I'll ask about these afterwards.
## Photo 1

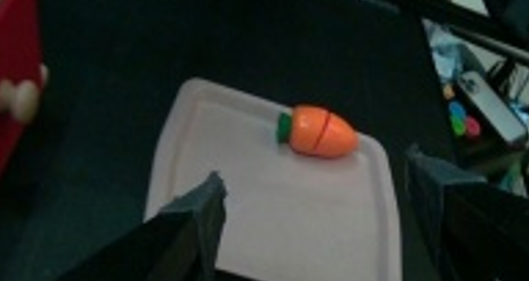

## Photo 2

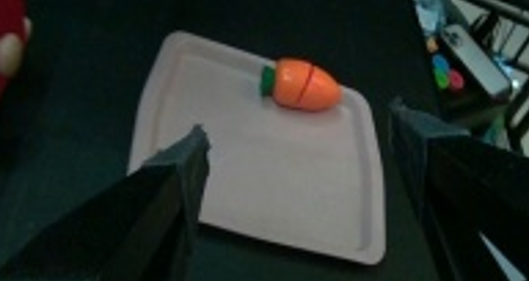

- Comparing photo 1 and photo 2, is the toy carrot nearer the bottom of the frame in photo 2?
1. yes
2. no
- 2.
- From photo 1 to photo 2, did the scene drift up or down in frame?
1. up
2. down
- 1.
